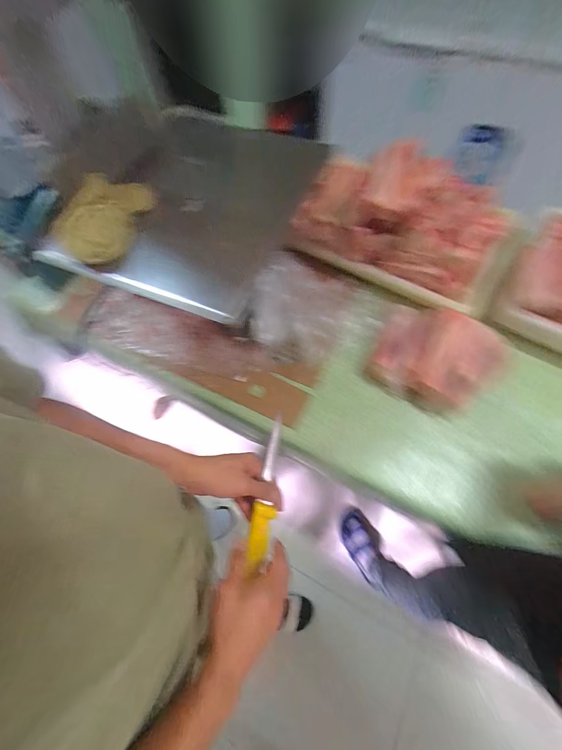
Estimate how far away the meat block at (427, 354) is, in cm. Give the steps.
Endpoints: (385, 325), (487, 382)
Actual size: about 27.5 cm
Size in pixels = sqrt((487 - 385)^2 + (382 - 325)^2) = 117 px
Focal length: about 300 px
Depth = focal length * actual size / size in pixels = 300 * 27.5 / 117 = 70.5 cm
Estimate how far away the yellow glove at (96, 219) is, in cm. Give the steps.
Endpoints: (132, 183), (85, 265)
Actual size: about 16.5 cm
Size in pixels = sqrt((132 - 85)^2 + (265 - 183)^2) = 95 px
Depth = focal length * actual size / size in pixels = 300 * 16.5 / 95 = 52.1 cm
